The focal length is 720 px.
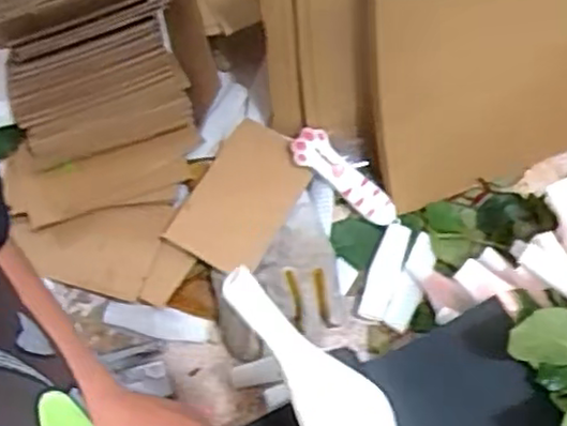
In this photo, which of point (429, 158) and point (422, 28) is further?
point (429, 158)

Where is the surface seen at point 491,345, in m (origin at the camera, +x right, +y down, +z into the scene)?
(0.151, 0.096, 0.519)

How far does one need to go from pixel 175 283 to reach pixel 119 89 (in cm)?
18.4

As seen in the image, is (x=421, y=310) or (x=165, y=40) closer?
(x=421, y=310)

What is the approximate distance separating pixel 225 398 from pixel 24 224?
0.223 m

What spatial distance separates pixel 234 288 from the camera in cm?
24.9

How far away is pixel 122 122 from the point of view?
633mm

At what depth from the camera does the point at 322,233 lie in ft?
2.066

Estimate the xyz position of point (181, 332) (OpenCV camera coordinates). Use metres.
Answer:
(-0.084, 0.099, 0.592)

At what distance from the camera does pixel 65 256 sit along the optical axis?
1.965 ft

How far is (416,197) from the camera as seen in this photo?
2.159 feet

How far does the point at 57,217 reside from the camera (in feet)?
1.996

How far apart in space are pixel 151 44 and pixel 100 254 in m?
0.198

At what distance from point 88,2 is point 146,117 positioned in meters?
0.119

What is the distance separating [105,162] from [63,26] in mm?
130

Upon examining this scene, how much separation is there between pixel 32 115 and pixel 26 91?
0.021m

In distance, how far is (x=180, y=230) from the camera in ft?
1.983

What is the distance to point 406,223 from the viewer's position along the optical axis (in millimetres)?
649

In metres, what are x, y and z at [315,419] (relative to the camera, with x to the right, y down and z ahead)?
(0.011, 0.073, 0.251)

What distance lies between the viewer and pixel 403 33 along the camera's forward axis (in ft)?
1.882
